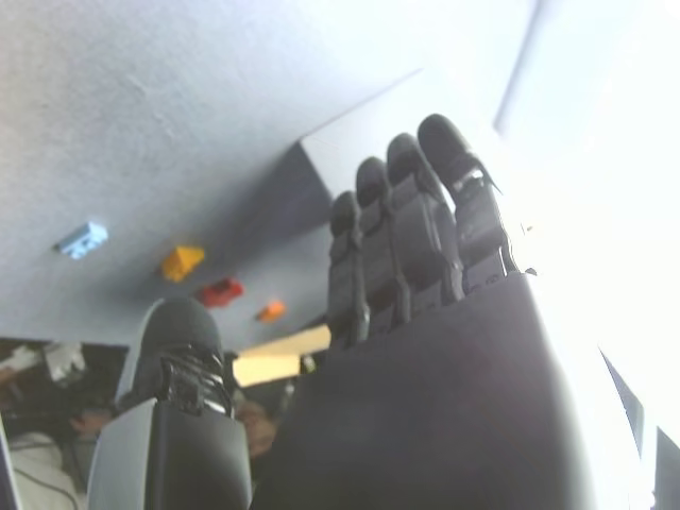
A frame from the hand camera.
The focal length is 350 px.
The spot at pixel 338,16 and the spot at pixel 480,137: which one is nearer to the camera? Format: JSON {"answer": "spot at pixel 338,16"}
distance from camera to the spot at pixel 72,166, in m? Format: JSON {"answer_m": 0.224}
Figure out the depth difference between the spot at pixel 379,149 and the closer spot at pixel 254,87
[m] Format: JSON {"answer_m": 0.052}
